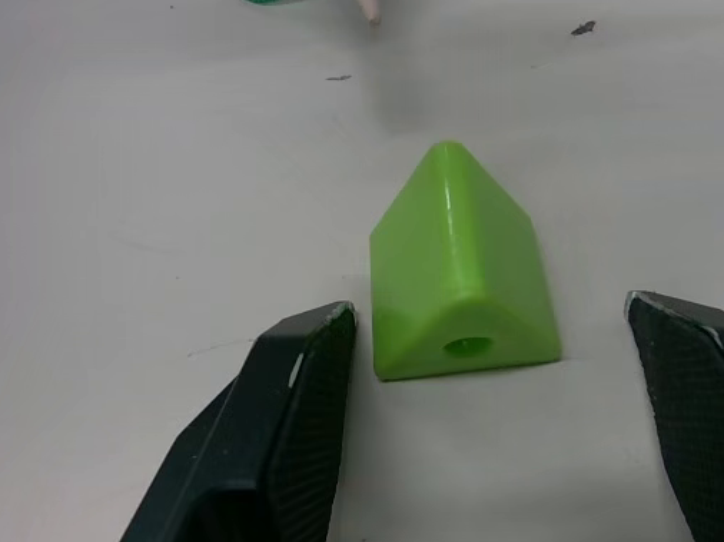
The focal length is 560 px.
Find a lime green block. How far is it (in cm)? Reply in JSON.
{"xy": [462, 273], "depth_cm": 8.1}
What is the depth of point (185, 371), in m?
0.102
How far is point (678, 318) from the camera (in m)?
0.082
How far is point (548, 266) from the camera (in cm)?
10.8
